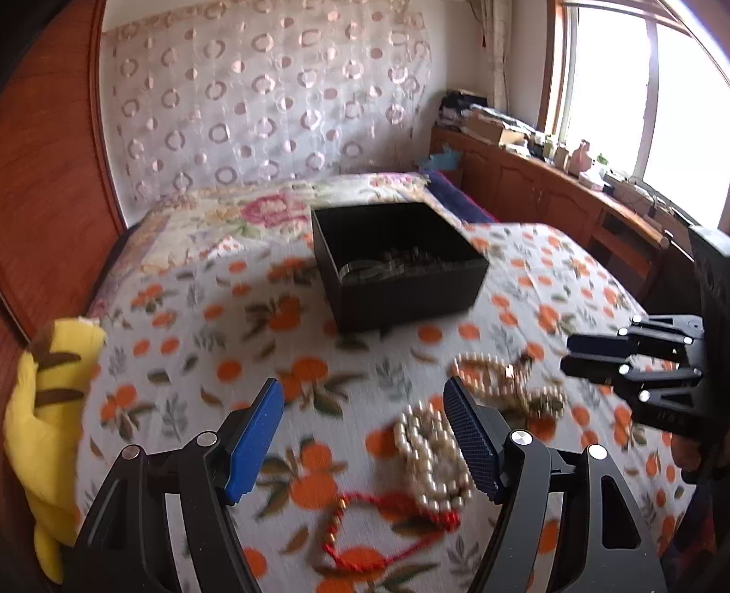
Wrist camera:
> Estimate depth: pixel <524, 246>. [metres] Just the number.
0.364
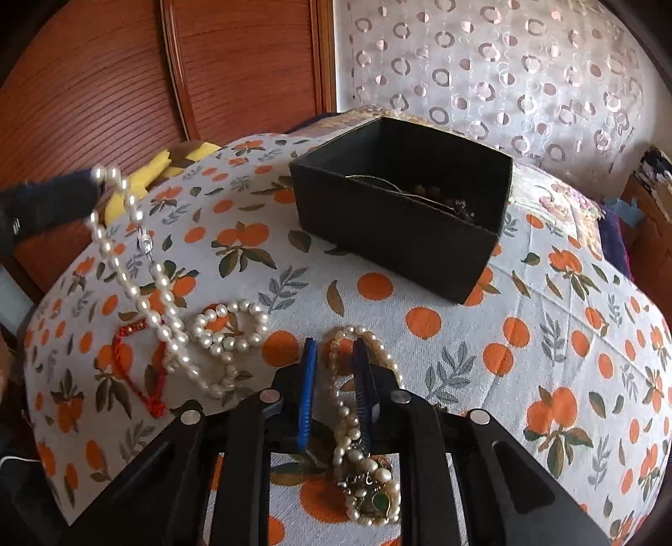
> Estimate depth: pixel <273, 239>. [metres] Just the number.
0.187
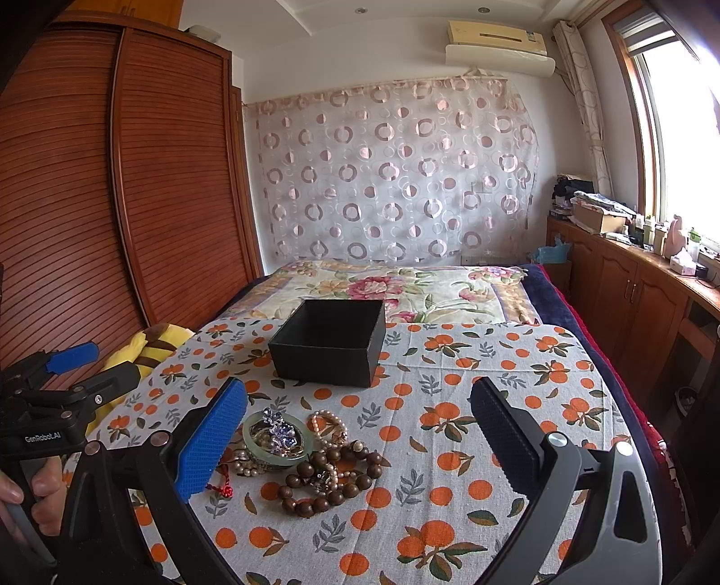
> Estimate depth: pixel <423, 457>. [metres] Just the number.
0.225
